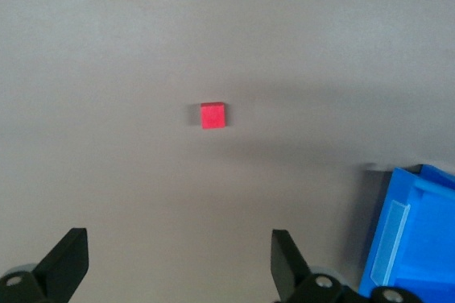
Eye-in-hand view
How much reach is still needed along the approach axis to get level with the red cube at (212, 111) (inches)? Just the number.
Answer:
12.1
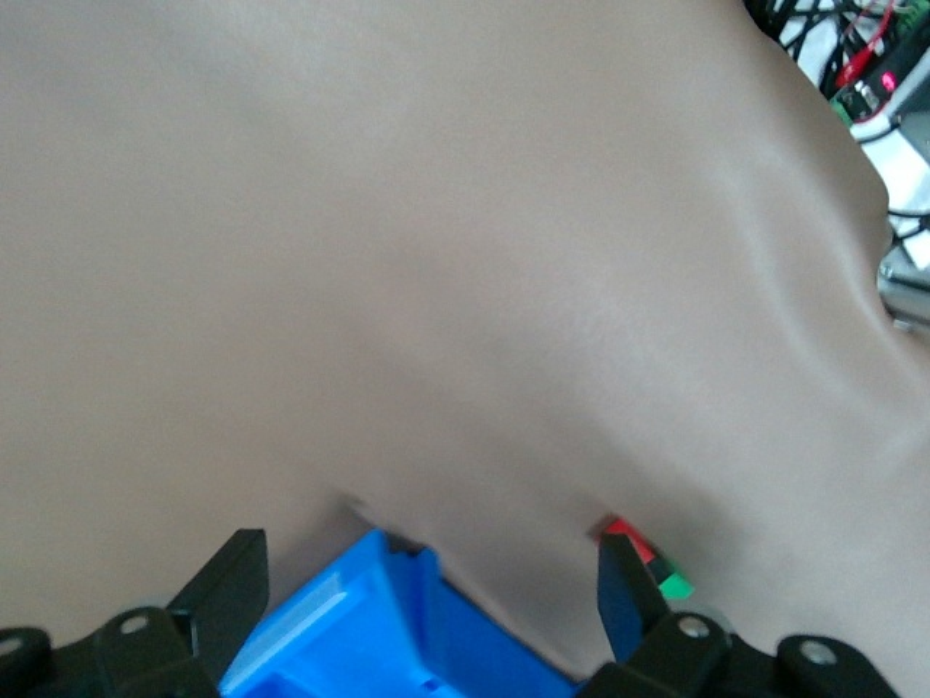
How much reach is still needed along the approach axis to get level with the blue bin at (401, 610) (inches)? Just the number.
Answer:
10.1
